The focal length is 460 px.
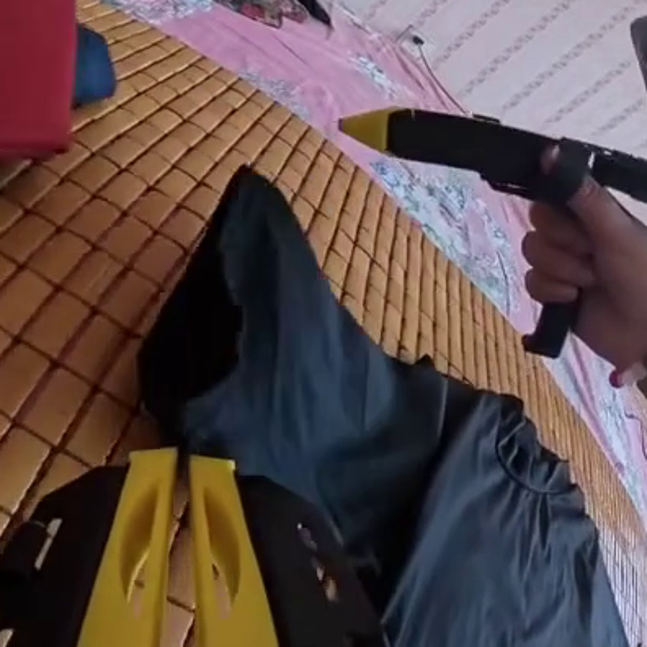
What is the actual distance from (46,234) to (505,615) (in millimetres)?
427

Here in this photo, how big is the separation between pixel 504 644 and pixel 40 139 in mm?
458

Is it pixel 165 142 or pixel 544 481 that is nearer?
pixel 165 142

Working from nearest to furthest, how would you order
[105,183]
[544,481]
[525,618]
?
[105,183] < [525,618] < [544,481]

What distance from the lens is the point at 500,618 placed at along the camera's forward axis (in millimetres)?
314

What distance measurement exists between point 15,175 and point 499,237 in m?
0.917

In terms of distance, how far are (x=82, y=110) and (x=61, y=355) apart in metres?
0.204

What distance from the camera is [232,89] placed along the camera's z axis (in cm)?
44.7

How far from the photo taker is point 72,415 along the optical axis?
172 mm

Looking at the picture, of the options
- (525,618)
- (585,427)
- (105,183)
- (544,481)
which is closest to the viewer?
(105,183)

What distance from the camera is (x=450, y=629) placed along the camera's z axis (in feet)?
0.871

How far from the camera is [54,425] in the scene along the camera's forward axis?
0.164 metres

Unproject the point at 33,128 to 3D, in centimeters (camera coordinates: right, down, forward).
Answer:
(-12.6, -10.1, 18.2)

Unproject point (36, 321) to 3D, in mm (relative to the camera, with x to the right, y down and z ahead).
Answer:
(-128, -7, 183)

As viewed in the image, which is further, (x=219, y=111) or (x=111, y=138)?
(x=219, y=111)

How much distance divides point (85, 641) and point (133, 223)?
0.798ft

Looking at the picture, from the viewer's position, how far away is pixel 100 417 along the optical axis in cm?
18.0

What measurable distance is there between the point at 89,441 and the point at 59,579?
0.121 meters

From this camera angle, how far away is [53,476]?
0.152 m

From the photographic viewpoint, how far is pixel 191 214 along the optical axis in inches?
11.59

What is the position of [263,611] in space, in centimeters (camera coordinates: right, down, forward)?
(-0.8, 4.9, 6.8)

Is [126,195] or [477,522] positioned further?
[477,522]

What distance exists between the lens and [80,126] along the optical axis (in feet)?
0.907
